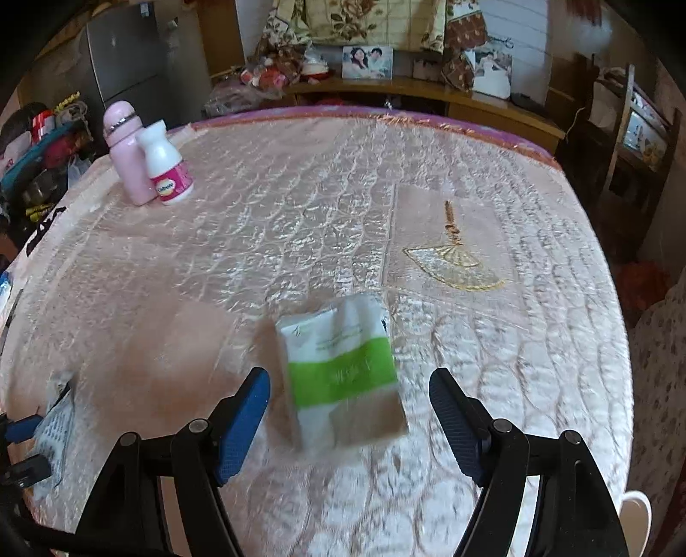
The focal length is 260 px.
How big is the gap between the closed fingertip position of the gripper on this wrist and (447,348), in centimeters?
6.0

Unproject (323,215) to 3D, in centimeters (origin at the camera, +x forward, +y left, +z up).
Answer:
(21.6, 1.9, 7.5)

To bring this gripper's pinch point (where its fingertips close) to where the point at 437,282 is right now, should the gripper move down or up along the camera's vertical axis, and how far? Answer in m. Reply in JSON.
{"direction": "up", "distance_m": 0.051}

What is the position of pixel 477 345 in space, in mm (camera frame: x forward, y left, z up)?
(142, -79, -25)

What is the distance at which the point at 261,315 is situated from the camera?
0.535 ft

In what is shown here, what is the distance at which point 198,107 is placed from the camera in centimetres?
137.7

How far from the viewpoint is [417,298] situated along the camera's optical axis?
16.3 cm

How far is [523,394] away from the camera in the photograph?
121mm

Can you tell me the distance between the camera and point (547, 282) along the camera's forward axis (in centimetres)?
16.5

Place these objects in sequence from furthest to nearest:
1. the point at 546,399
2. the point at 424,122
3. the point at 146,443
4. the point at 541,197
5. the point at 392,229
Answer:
the point at 424,122 > the point at 541,197 > the point at 392,229 > the point at 546,399 > the point at 146,443

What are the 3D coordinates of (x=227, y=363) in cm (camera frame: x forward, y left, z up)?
(14.5, 7.1, -3.6)

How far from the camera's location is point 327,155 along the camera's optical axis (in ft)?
0.95

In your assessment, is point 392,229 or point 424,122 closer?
point 392,229

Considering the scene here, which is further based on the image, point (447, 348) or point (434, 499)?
point (447, 348)

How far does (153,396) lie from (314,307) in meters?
0.12

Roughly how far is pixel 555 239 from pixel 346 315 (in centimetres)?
22.4

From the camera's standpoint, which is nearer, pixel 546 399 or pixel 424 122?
pixel 546 399

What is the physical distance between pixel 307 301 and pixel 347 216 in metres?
0.09

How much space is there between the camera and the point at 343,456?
114mm

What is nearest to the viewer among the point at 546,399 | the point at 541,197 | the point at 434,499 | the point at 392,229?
the point at 434,499

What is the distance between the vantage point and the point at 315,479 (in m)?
0.11

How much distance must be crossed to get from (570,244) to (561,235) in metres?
0.01

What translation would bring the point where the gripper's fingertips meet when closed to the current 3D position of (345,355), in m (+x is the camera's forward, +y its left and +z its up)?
(-0.006, 0.001, 0.012)

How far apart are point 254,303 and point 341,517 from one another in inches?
5.45

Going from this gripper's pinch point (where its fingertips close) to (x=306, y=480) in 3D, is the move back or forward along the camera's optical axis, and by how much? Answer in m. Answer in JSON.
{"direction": "back", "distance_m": 0.022}

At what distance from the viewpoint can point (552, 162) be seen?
0.996 feet

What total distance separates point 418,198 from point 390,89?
42.12 inches
